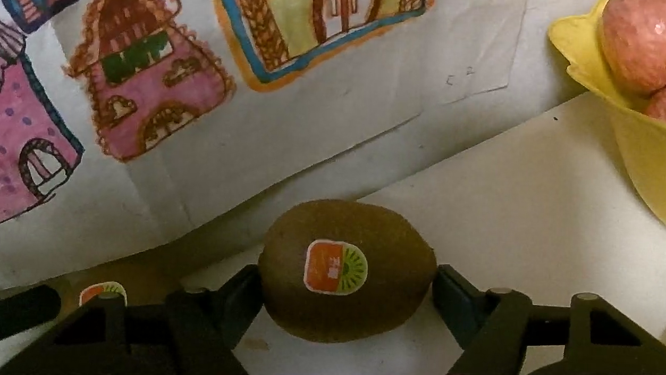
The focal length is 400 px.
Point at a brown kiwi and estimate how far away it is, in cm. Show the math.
Pixel: (345, 270)
Opposite edges: (260, 271), (436, 271)
Apparent span = 436 - 260 = 176 px
Physical span ≈ 5.6 cm
Depth = focal length * physical span / apparent span = 400 * 5.6 / 176 = 12.7 cm
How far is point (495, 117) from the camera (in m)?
0.212
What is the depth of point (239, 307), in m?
0.112
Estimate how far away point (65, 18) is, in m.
0.086
